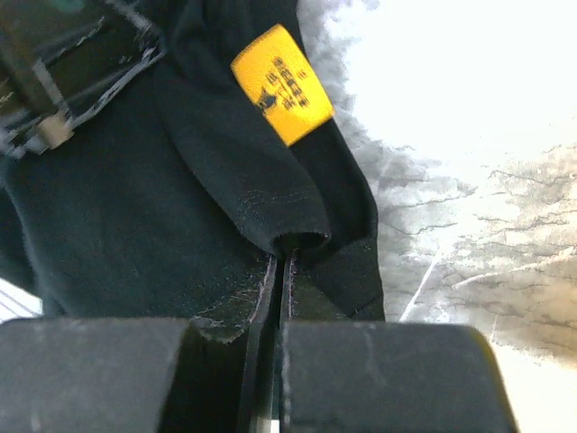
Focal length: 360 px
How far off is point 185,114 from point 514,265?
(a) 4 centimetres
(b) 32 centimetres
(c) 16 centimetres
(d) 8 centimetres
(c)
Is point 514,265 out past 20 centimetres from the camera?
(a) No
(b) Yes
(a)
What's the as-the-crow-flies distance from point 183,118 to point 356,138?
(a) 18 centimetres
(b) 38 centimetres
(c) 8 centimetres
(c)
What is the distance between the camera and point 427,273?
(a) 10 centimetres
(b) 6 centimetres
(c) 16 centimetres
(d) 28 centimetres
(c)
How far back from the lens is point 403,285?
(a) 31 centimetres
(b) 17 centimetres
(b)
